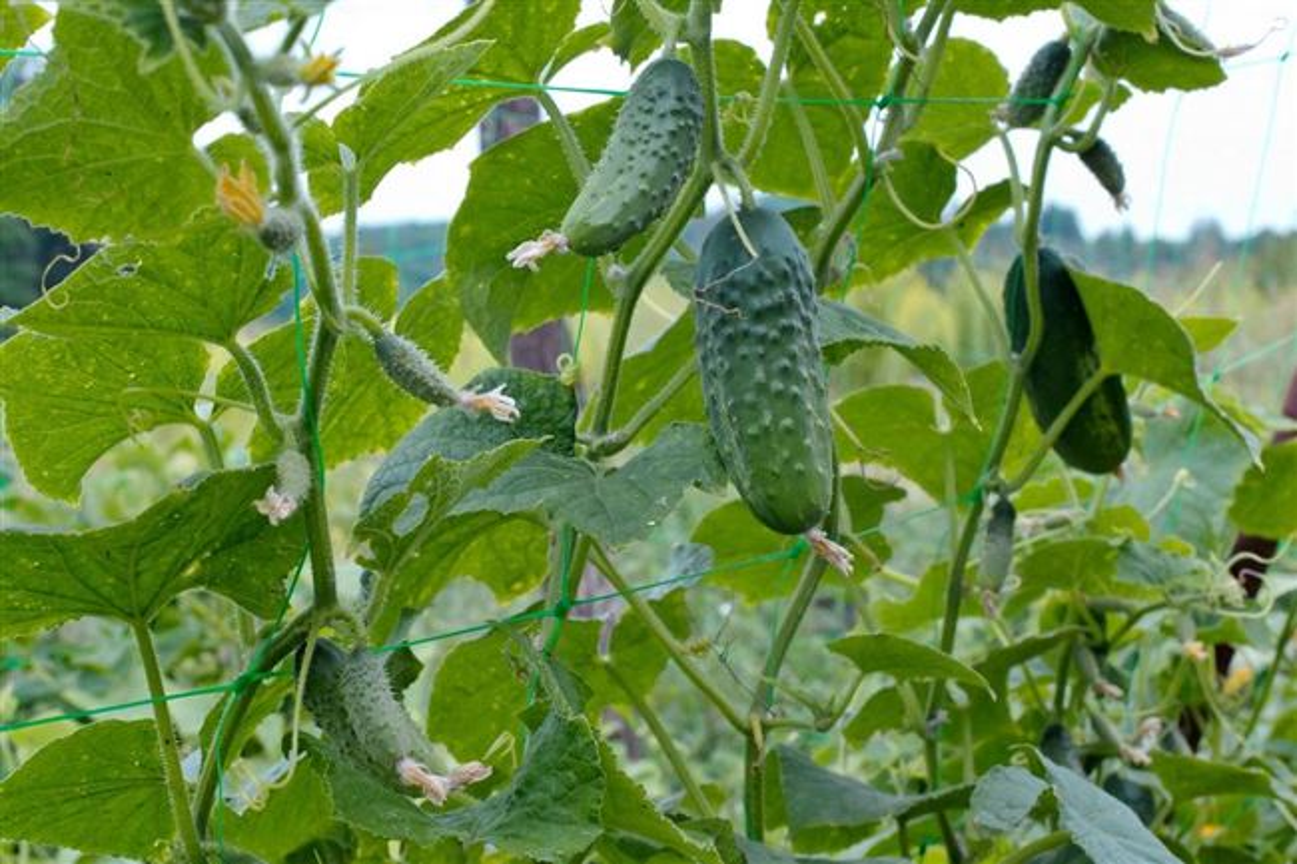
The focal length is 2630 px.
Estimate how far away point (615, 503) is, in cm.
91.6
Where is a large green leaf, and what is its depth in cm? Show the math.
Pixel: (166, 288)
Edge pixels: (14, 318), (286, 270)
Span in the image = sqrt((286 - 14)^2 + (318 - 270)^2) = 276 px
Physical span: about 9.6 cm
Depth = focal length * physical span / span in the image = 2630 * 9.6 / 276 = 91.5 cm
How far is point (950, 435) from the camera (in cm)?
133.8
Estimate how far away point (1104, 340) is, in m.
1.210
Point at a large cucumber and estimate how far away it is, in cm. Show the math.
Pixel: (767, 372)
Edge pixels: (743, 212), (791, 531)
Span in the image = sqrt((791 - 743)^2 + (531 - 212)^2) = 323 px
Physical span: about 11.2 cm
Depth = focal length * physical span / span in the image = 2630 * 11.2 / 323 = 91.2 cm
